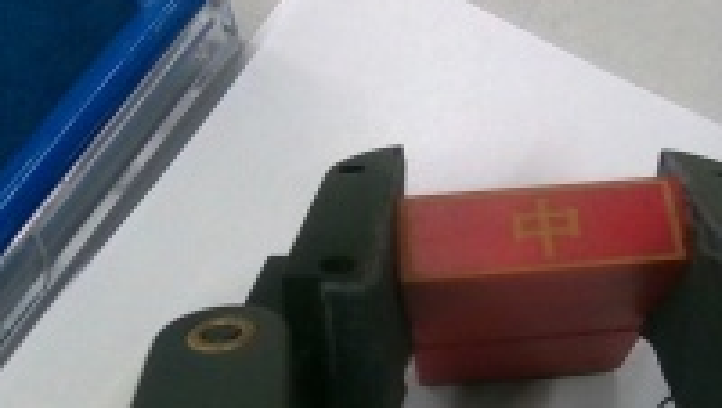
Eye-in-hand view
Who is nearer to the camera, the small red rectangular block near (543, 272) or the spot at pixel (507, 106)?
small red rectangular block near (543, 272)
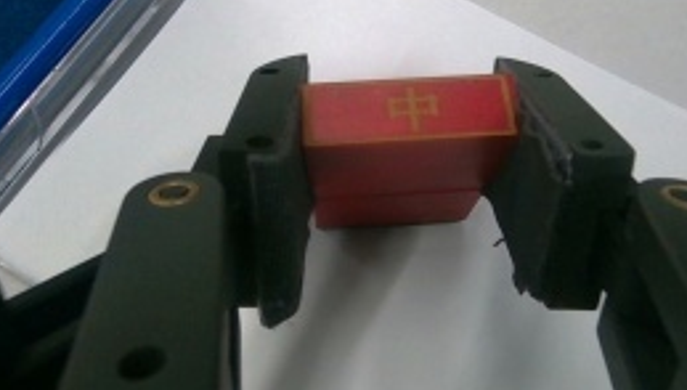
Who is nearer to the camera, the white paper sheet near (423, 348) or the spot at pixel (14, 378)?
spot at pixel (14, 378)
